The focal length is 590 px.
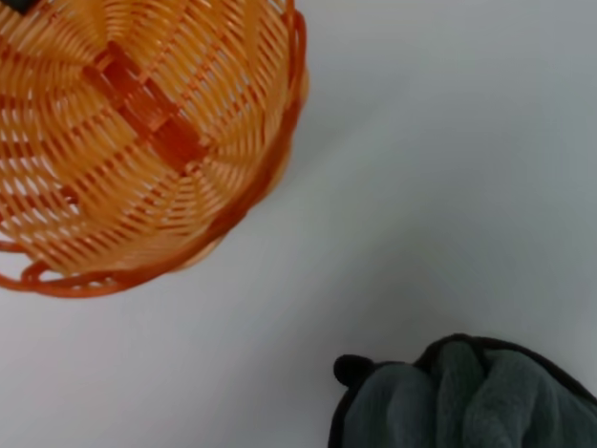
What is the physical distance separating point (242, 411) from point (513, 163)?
141 millimetres

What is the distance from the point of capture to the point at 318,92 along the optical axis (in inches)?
9.51

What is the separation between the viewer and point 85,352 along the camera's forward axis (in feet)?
0.776

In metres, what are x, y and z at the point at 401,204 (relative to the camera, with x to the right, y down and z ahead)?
(0.040, -0.008, 0.234)

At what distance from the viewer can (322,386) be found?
228mm

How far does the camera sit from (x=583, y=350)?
22.3 cm

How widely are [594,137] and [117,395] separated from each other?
20.9 centimetres

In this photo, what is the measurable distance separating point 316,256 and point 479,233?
6.3 centimetres

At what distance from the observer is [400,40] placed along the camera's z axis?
24.3 centimetres

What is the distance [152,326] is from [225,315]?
0.097 feet

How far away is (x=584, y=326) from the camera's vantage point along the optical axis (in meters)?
0.224

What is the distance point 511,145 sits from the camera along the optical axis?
0.233 m

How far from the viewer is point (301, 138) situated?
0.239 metres

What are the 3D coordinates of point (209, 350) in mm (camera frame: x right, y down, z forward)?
(-35, 50, 233)

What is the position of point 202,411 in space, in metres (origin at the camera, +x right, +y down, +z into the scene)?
(-0.037, 0.072, 0.230)

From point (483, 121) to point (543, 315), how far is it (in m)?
0.077

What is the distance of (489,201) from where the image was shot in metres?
0.232

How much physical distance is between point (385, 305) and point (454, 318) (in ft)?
0.086
